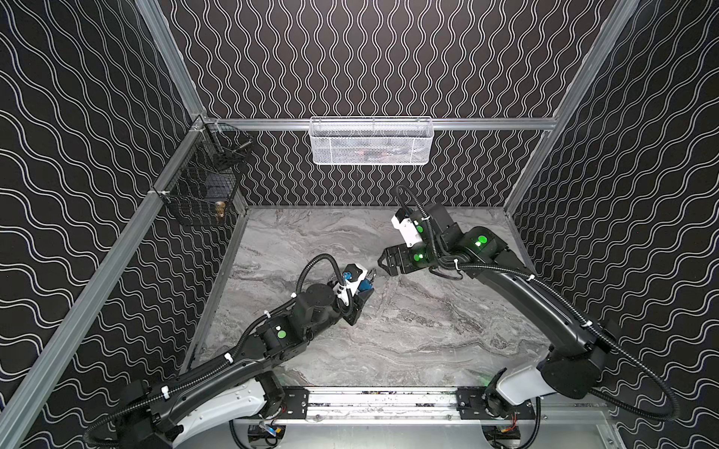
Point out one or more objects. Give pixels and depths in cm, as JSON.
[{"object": "white mesh basket", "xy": [411, 146], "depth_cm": 88.3}, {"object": "black wire basket", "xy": [198, 191], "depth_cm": 94.2}, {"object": "aluminium base rail", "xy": [325, 405], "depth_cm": 76.7}]
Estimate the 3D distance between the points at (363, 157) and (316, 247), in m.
0.397
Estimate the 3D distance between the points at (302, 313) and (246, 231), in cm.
74.2
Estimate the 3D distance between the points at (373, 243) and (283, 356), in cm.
64.3
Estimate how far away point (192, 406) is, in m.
0.443
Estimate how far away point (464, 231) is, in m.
1.143
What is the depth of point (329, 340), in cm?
87.2
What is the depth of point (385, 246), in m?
1.106
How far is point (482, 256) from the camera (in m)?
0.466
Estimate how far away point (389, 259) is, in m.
0.621
